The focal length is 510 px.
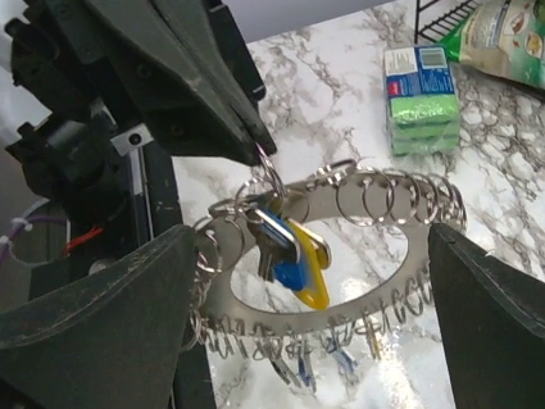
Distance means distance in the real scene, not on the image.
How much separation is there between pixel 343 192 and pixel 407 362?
0.30 m

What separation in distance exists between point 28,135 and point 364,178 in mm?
384

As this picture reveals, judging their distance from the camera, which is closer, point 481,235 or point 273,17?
point 481,235

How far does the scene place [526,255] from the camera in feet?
1.50

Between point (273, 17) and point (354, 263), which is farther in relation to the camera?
point (273, 17)

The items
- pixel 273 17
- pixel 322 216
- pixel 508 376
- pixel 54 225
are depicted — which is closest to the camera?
pixel 508 376

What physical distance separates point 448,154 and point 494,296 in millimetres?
497

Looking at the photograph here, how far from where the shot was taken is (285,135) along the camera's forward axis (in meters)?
0.62

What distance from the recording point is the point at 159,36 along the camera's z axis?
7.79 inches

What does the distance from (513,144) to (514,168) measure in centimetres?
3.7

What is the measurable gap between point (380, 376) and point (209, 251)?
292 mm

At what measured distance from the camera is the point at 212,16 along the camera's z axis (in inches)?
9.22

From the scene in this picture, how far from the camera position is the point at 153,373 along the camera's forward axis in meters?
0.12

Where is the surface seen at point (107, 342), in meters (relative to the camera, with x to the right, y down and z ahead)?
(-0.029, 0.024, 0.095)

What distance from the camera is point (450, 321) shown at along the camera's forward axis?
0.12 m

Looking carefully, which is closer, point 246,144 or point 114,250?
point 246,144

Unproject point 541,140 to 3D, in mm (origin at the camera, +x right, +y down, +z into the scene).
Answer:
(305, -72, 537)

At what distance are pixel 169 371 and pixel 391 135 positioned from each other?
455mm

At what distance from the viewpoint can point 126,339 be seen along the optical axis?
0.10m

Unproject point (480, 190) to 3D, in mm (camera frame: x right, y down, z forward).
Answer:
(220, -15, 512)

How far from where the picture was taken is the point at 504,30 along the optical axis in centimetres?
53.9

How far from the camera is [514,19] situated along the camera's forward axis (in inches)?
20.97

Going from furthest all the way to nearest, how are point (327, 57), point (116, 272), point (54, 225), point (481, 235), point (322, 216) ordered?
1. point (327, 57)
2. point (54, 225)
3. point (481, 235)
4. point (322, 216)
5. point (116, 272)
